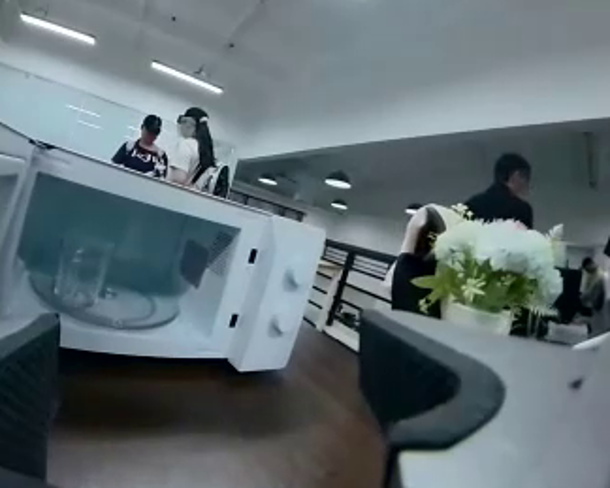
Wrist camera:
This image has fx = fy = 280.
Prompt: checking depth order, the surface at x=159, y=432 or the cup at x=81, y=262 nearer the camera? Reply in plain English.
Response: Of the surface at x=159, y=432 and the cup at x=81, y=262, the camera is closer to the surface at x=159, y=432.

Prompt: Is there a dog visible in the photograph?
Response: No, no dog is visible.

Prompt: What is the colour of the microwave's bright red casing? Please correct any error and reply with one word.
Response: White

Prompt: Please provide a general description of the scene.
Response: The photograph shows an indoor space with a microwave on the left and a potted arrangement of flowers on the right. Several people are visible in the background beneath ceiling lights. Dark gripper jaws appear in the foreground near the lower edge of the view.

Prompt: In this picture, how far from the camera is the surface at x=270, y=29? In feet, please. Reply in plain English.
Response: The photo places the surface at x=270, y=29 at a depth of 11.3 feet.

